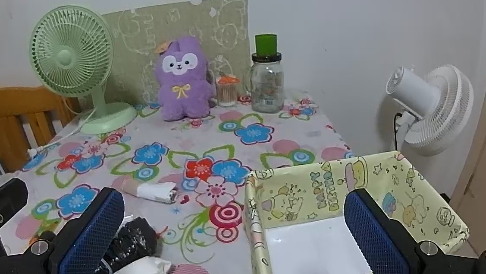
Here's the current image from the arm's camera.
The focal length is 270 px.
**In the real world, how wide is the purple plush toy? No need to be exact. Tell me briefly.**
The purple plush toy: about 13 centimeters.

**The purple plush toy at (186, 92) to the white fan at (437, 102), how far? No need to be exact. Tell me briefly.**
Close to 70 centimeters.

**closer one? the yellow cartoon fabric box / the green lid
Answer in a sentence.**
The nearer one is the yellow cartoon fabric box.

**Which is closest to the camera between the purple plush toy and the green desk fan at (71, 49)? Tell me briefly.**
The green desk fan, it seems.

